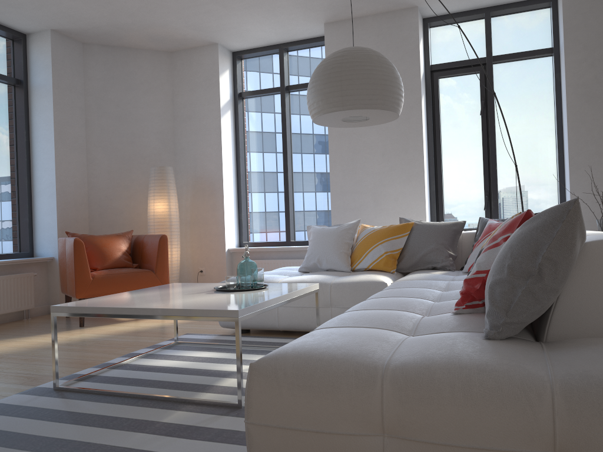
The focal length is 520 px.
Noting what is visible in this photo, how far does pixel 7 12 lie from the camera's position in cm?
506

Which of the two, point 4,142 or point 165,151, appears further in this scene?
point 165,151

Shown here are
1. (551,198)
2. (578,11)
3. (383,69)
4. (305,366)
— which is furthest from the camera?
(551,198)

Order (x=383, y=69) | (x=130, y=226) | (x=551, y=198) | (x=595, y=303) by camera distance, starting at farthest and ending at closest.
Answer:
(x=130, y=226)
(x=551, y=198)
(x=383, y=69)
(x=595, y=303)

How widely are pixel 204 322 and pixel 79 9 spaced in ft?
10.6

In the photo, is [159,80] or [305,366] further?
[159,80]

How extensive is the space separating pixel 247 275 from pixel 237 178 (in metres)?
3.42

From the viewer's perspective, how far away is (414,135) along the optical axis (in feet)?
17.3

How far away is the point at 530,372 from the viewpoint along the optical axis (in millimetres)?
1312

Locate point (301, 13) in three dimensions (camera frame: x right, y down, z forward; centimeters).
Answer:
(0, -217, 535)

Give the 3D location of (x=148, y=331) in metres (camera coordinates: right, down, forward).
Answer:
(-1.26, 0.87, 4.31)

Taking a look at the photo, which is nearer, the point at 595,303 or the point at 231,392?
the point at 595,303

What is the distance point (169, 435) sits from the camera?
2.02 metres

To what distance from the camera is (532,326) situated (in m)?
2.09

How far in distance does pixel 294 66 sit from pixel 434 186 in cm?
223

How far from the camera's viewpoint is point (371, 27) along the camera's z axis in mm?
5439

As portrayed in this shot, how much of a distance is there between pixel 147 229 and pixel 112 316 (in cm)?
374

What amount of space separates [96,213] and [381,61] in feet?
13.5

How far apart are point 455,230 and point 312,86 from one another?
180 centimetres

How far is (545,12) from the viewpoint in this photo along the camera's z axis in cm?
527

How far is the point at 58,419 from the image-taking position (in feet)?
7.37

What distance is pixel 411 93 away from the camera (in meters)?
5.30

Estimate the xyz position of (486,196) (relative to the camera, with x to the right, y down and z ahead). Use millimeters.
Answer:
(1910, -307, 5386)
